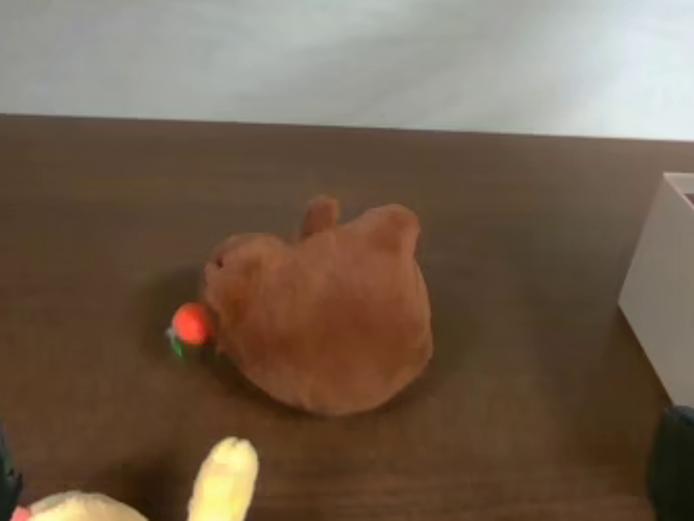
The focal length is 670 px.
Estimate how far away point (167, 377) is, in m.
0.339
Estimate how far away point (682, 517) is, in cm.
8.7
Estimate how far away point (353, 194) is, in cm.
51.7
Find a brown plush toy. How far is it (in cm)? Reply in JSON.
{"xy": [316, 299], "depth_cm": 29.8}
